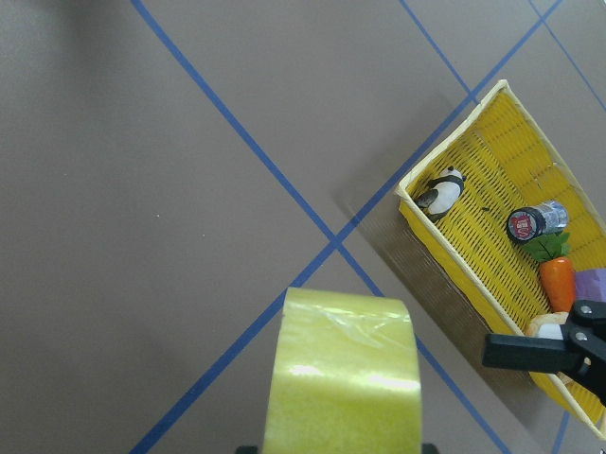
**Question:** Find the depth of the point at 489,338. I need it in m. Reply in plain English.
**Answer:** The depth is 0.263 m.

**Question:** Find the depth of the point at 276,278. I need it in m. Reply in plain English.
**Answer:** The depth is 0.432 m.

**Question:** Find the depth of the point at 561,330. I need it in m. Reply in plain English.
**Answer:** The depth is 0.263 m.

**Question:** Find the depth of the point at 324,405. I need it in m. Reply in plain English.
**Answer:** The depth is 0.144 m.

**Question:** Find the depth of the point at 144,38. I need it in m. Reply in plain English.
**Answer:** The depth is 0.434 m.

**Question:** Find the depth of the point at 480,162. I need it in m. Reply in plain English.
**Answer:** The depth is 0.642 m.

